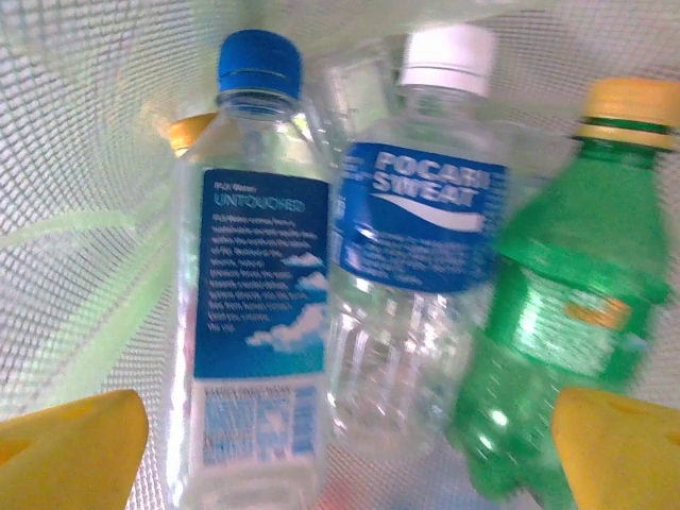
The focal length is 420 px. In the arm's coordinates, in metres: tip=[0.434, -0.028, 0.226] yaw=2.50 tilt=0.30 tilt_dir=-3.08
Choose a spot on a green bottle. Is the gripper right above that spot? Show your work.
Green bottle: at (584, 252)
Spot straight below the gripper: (315, 329)
Offset right in the picture ≈ 0.088 m
Offset up in the picture ≈ 0.022 m
Picture right, in the arm's axes = (cos(yaw), sin(yaw)) = (cos(2.50), sin(2.50)) = (-0.801, 0.598)
Picture up, in the arm's axes = (-sin(yaw), cos(yaw)) = (-0.598, -0.801)
Move = offset right · picture right + offset up · picture up = 0.088 · (-0.801, 0.598) + 0.022 · (-0.598, -0.801) = (-0.084, 0.035) m
Goal = tip + move = (0.434, -0.028) + (-0.084, 0.035) = (0.350, 0.007) m
Distance to move = √((-0.084)² + 0.035²) = 0.091 m
Lined up (within 0.02 m)? 0.091 ≥ 0.02, so no
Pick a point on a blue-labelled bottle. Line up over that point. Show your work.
Blue-labelled bottle: at (419, 213)
Spot straight below the gripper: (315, 329)
Offset right in the picture ≈ 0.036 m
Offset up in the picture ≈ 0.036 m
Picture right, in the arm's axes = (cos(yaw), sin(yaw)) = (cos(2.50), sin(2.50)) = (-0.801, 0.598)
Picture up, in the arm's axes = (-sin(yaw), cos(yaw)) = (-0.598, -0.801)
Move = offset right · picture right + offset up · picture up = 0.036 · (-0.801, 0.598) + 0.036 · (-0.598, -0.801) = (-0.050, -0.007) m
Goal = tip + move = (0.434, -0.028) + (-0.050, -0.007) = (0.384, -0.035) m
Distance to move = √((-0.050)² + (-0.007)²) = 0.050 m
Lined up to begin with (within 0.02 m)? 0.050 ≥ 0.02, so no
